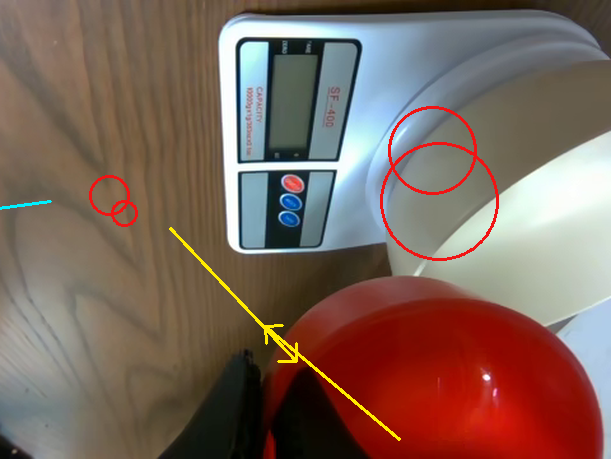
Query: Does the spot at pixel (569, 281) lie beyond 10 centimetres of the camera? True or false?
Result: True.
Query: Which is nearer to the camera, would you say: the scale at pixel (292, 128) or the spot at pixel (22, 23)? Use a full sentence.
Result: Measured from the camera, the closer of the scale at pixel (292, 128) and the spot at pixel (22, 23) is the spot at pixel (22, 23).
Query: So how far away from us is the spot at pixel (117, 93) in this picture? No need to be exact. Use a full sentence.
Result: The distance between the camera and the spot at pixel (117, 93) comes out to 19 centimetres.
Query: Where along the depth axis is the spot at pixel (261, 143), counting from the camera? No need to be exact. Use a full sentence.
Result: In camera coordinates, the spot at pixel (261, 143) has a depth of 21 centimetres.
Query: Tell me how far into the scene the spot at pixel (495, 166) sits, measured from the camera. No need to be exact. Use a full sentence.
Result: The photo places the spot at pixel (495, 166) at a depth of 16 centimetres.
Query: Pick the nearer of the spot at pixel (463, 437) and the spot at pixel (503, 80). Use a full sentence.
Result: The nearer to the camera, of the spot at pixel (463, 437) and the spot at pixel (503, 80), is the spot at pixel (463, 437).
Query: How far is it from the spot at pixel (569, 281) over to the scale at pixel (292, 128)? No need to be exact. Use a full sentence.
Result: The vector from the spot at pixel (569, 281) to the scale at pixel (292, 128) has a length of 20 centimetres.
